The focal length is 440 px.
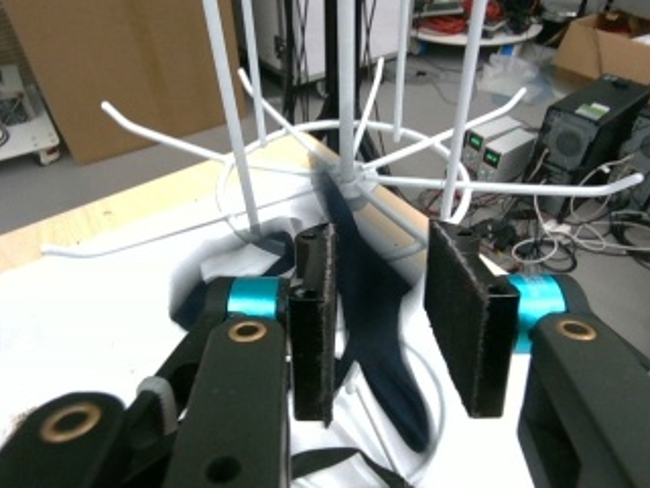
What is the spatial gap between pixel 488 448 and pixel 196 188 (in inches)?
16.70

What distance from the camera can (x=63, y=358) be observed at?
1.173 feet

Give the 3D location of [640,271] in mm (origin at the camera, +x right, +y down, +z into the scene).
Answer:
(955, 83, 1299)

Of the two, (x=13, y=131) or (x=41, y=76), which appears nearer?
(x=41, y=76)

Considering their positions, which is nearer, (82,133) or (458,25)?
(82,133)

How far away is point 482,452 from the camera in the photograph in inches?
11.64

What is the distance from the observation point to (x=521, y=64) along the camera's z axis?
2366 millimetres

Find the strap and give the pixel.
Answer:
(368, 295)

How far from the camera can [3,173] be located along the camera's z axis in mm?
1734

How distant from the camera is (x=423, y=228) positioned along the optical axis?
492 millimetres

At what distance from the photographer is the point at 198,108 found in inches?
74.32

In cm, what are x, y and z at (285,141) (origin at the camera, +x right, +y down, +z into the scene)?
(-5.6, -14.6, 63.0)

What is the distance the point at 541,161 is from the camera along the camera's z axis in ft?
4.670

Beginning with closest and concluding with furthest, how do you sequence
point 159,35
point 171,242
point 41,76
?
point 171,242 → point 41,76 → point 159,35

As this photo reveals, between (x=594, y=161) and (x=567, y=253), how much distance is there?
0.976ft

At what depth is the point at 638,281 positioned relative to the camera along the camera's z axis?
1268mm

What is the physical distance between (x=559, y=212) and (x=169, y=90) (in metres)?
1.536

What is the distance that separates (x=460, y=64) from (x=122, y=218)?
8.170 feet
